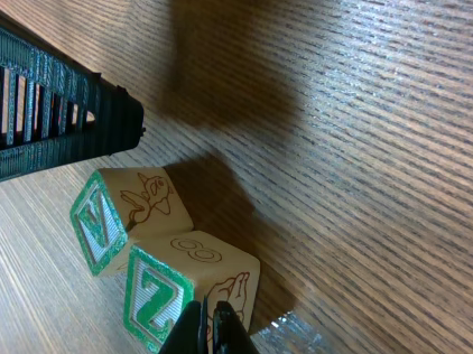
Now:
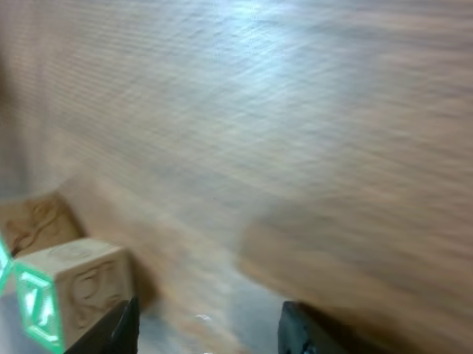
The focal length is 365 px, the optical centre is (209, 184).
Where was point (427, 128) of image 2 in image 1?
out of view
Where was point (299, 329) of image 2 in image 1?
on the gripper
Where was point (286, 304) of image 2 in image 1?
on the gripper
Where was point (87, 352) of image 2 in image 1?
on the gripper
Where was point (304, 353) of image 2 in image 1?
on the gripper
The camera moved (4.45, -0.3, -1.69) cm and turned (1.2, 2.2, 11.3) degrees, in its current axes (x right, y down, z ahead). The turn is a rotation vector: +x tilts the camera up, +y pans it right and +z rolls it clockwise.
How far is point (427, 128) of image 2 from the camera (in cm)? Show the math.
Match in image 1: out of view, so can't triangulate
Estimated depth ≈ 7.0 cm
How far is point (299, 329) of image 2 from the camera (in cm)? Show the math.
Match in image 1: it moves with the camera, so can't triangulate
Estimated depth ≈ 7.6 cm
